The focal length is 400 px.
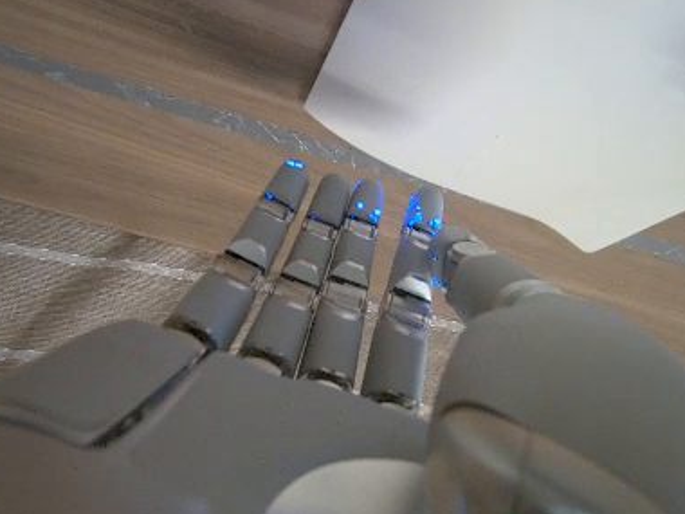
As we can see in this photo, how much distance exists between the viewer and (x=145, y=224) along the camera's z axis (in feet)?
1.488

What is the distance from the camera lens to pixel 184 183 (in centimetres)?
35.5

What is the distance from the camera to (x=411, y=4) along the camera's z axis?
0.176 meters

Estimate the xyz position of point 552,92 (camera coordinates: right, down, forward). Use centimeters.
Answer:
(10.3, -7.3, 19.8)

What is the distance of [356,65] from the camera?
208 millimetres

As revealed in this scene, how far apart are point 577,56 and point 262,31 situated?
146mm

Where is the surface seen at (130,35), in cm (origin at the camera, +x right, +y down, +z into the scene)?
(-11.1, -10.7, 22.5)

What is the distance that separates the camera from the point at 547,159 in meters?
0.237

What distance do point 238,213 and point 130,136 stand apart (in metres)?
0.104

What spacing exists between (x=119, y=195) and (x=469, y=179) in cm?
32.9

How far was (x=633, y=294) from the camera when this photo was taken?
365 mm

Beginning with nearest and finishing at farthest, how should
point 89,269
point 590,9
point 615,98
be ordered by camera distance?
point 590,9
point 615,98
point 89,269

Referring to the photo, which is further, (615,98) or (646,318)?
(646,318)

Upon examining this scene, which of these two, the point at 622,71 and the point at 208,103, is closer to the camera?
the point at 622,71

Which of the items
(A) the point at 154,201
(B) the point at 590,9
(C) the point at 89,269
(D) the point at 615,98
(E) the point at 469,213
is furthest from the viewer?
(C) the point at 89,269

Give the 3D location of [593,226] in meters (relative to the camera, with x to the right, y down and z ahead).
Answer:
(0.180, -0.019, 0.283)

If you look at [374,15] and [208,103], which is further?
[208,103]

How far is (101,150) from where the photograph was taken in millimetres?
335

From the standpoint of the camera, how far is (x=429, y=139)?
9.47 inches

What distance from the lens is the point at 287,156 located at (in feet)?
0.948

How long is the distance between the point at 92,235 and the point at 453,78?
0.451m

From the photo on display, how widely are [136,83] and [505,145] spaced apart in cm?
22.3

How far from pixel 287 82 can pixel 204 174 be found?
0.135m
